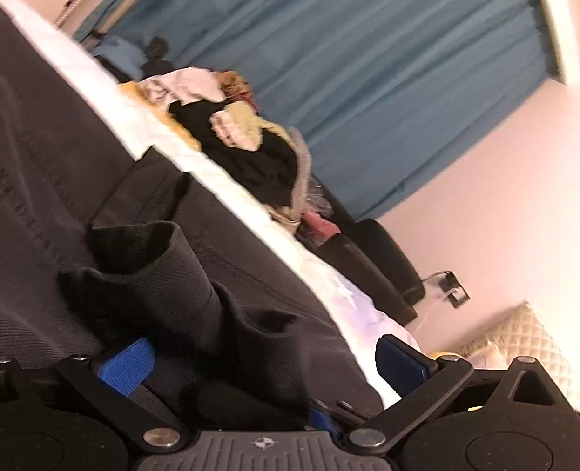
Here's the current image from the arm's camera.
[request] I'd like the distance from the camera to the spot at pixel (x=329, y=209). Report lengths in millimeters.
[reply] 1687
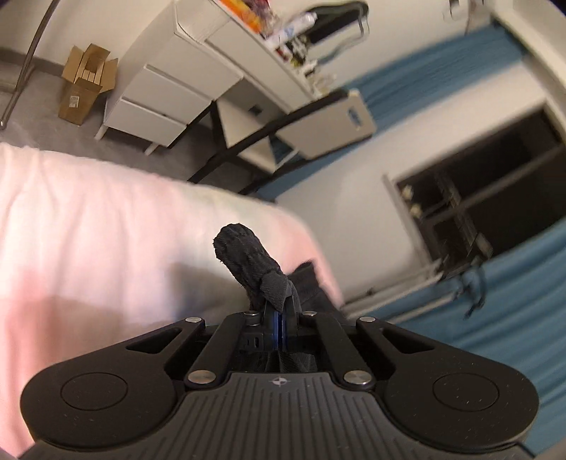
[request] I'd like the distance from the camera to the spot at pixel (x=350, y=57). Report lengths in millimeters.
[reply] 1338
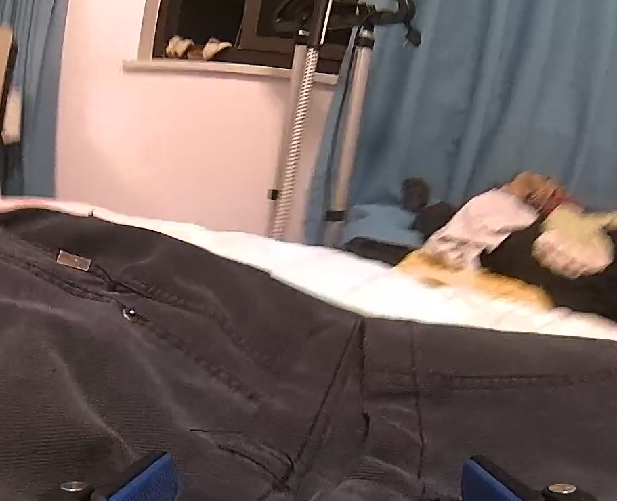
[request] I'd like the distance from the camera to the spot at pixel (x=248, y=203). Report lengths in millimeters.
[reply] 1581
